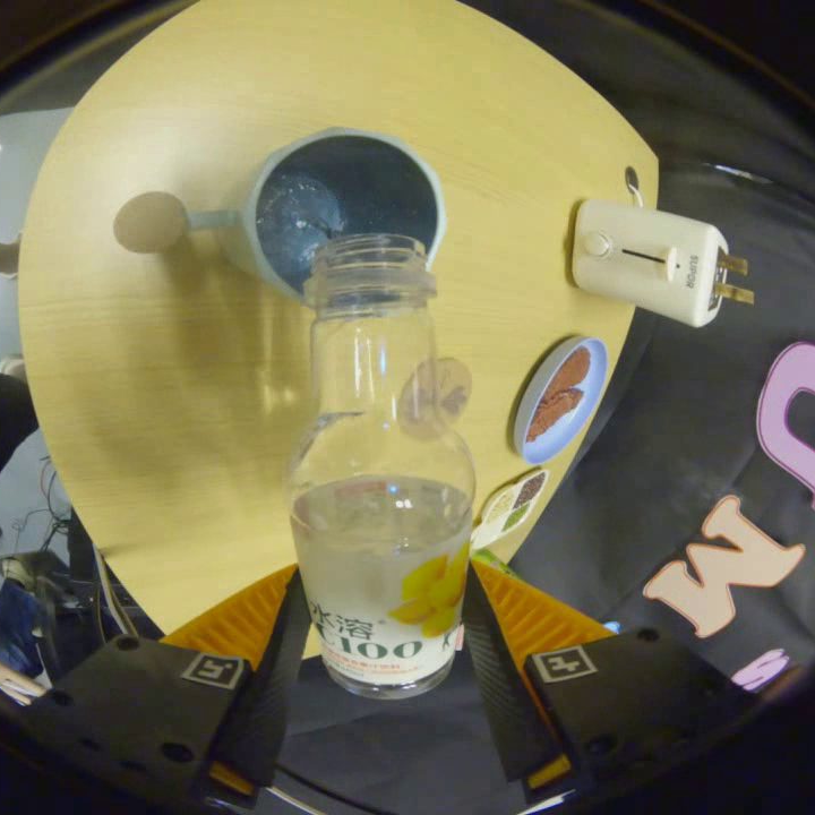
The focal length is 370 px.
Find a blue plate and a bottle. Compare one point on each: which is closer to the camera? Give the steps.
Blue plate: at (534, 451), depth: about 49.0 cm
Bottle: at (384, 482), depth: about 9.6 cm
Comparison: 9.6 < 49.0
Closer: bottle
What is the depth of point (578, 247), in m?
0.333
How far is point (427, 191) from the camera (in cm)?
13.0
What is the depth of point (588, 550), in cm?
76.2
